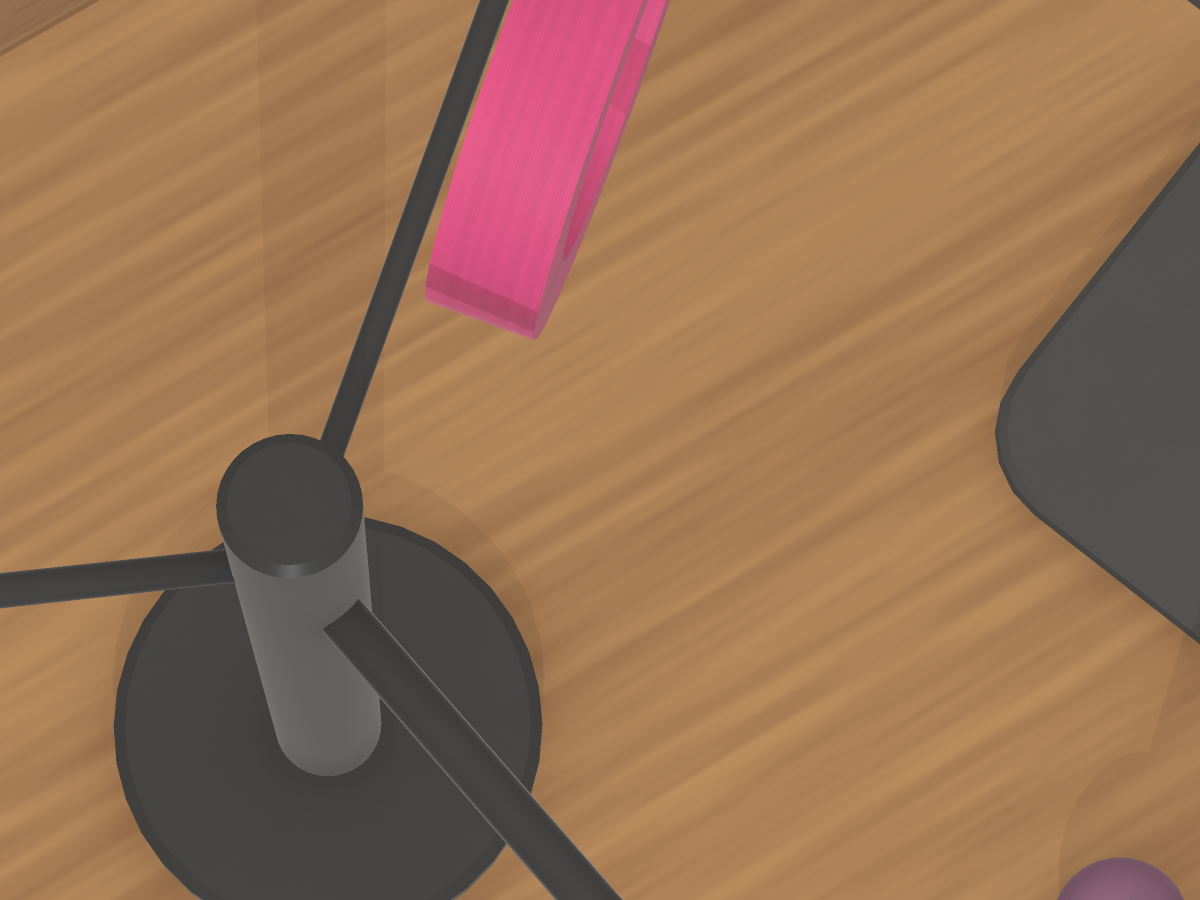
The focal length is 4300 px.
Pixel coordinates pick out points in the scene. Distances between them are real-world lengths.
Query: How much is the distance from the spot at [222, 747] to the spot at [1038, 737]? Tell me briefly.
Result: 0.202 m
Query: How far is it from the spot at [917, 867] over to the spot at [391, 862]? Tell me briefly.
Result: Around 0.130 m.
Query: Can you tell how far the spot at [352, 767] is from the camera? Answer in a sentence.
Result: That's 1.040 m.
